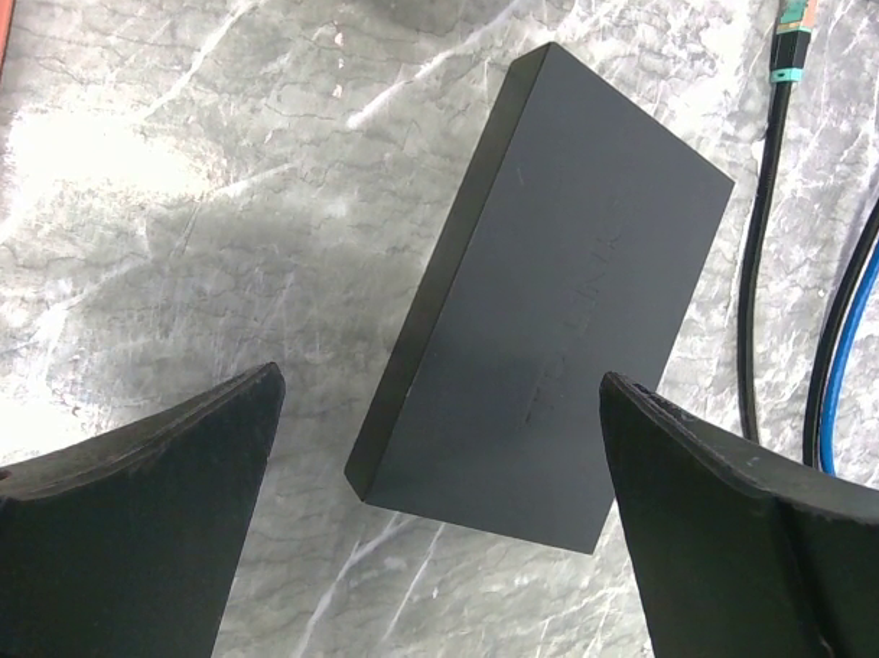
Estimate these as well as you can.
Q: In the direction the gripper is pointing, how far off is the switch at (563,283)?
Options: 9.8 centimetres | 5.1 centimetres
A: 5.1 centimetres
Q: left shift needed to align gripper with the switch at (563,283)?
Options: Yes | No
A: No
